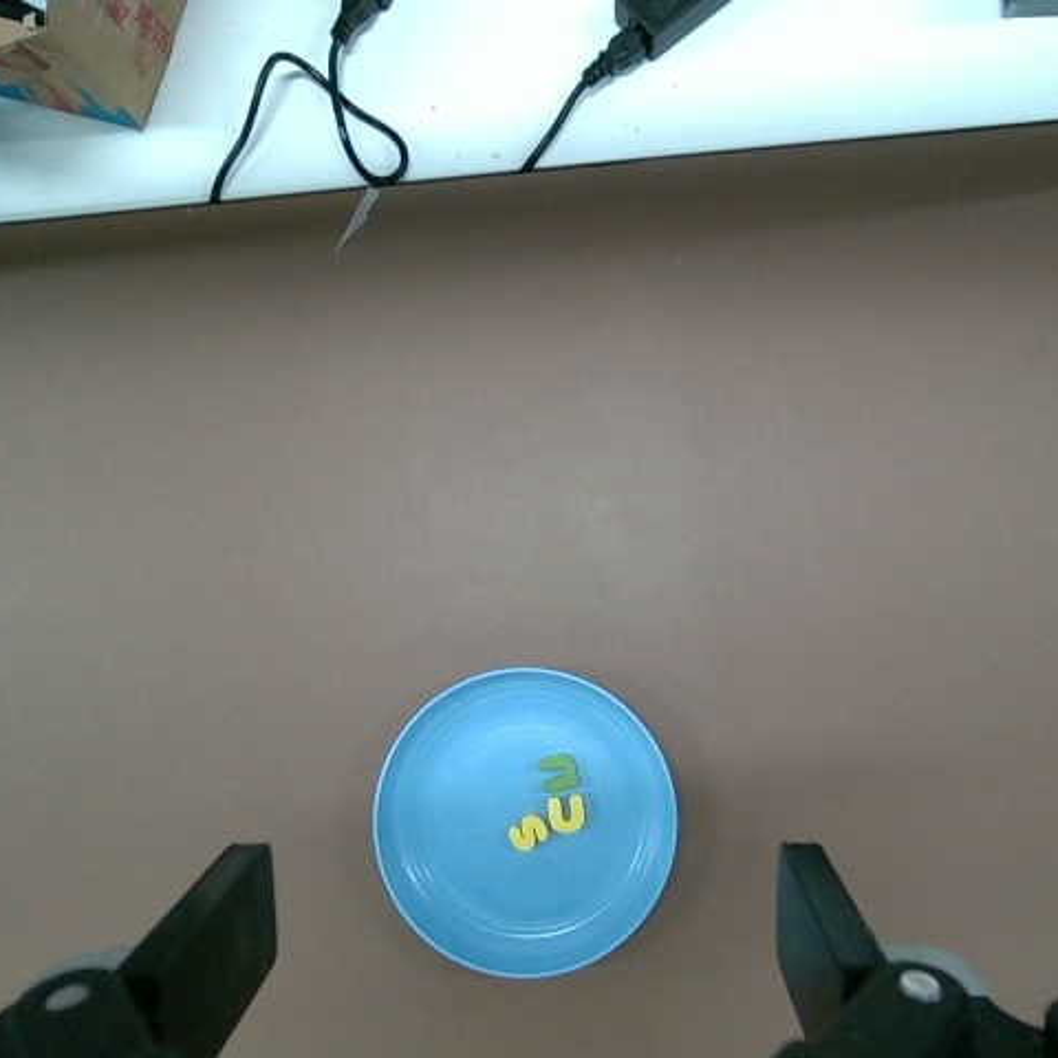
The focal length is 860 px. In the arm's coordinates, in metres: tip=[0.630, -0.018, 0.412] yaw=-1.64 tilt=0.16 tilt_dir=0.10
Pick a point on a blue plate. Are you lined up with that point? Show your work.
Blue plate: pixel (523, 799)
Where the gripper would land: (587, 670)
Gap right in the picture: about -0.044 m
Gap up in the picture: about -0.084 m
Picture right, in the arm's axes = (cos(yaw), sin(yaw)) = (cos(-1.64), sin(-1.64)) = (-0.069, -0.998)
Picture up, in the arm's axes = (-sin(yaw), cos(yaw)) = (0.998, -0.069)
Move = gap right * picture right + gap up * picture up = -0.044 * (-0.069, -0.998) + (-0.084) * (0.998, -0.069) = (-0.081, 0.050) m
New position = tip + move = (0.630, -0.018) + (-0.081, 0.050) = (0.549, 0.032) m
Distance to move = sqrt((-0.081)^2 + 0.050^2) = 0.095 m
Lined up (within 0.02 m)? 0.095 >= 0.02, so no
